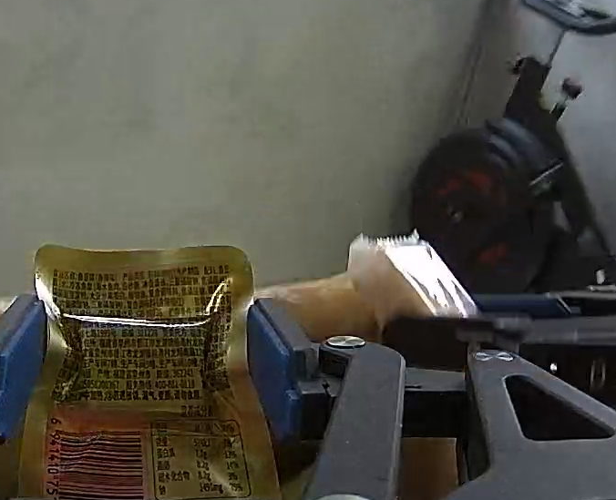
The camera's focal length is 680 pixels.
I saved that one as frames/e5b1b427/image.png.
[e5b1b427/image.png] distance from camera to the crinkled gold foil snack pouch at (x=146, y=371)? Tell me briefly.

The crinkled gold foil snack pouch at (x=146, y=371) sits about 5.5 in away.

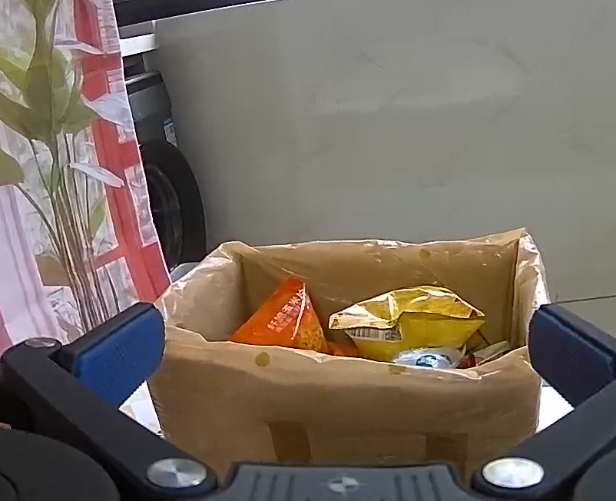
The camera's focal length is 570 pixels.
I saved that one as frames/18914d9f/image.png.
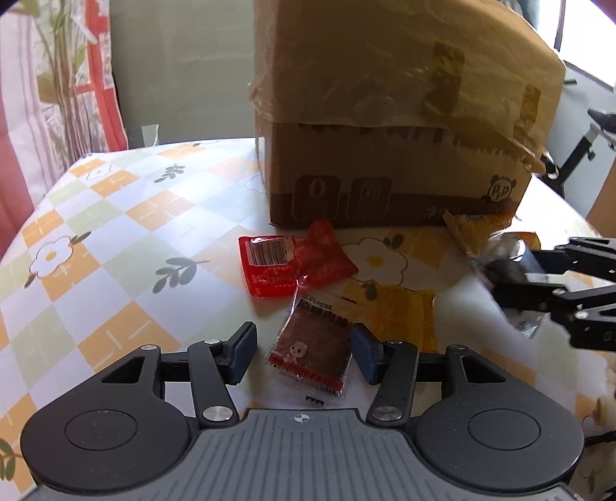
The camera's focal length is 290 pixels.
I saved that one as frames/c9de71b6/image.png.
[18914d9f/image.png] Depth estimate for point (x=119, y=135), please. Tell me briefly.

Depth: 36.2 in.

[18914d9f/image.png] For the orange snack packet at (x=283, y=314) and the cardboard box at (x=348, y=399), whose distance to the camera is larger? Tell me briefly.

My answer is the orange snack packet.

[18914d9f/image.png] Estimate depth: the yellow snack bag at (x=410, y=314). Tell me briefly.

Somewhere near 18.0 in.

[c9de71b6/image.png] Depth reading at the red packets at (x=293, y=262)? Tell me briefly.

8.1 in, roughly.

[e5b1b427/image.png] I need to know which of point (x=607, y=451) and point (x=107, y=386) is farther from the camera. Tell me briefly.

Point (x=107, y=386) is the more distant one.

